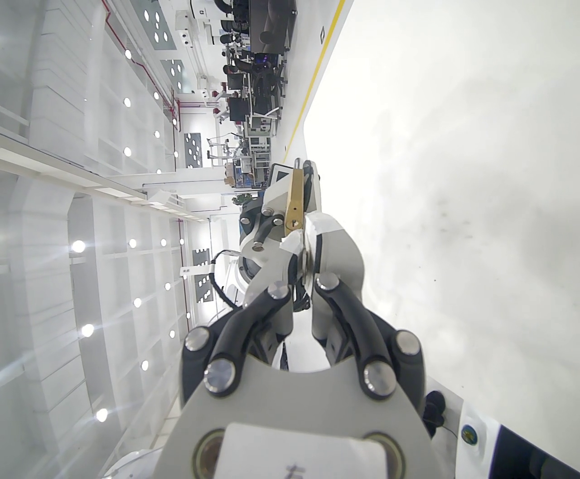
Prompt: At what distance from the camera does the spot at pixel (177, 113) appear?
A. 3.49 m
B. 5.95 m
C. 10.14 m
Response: B.

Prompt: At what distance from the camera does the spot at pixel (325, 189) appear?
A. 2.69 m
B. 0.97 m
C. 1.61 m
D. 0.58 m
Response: D.

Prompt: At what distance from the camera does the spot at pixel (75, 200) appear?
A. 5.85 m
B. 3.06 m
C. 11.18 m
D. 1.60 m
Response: B.

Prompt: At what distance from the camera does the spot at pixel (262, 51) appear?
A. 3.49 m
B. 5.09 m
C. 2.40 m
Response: A.

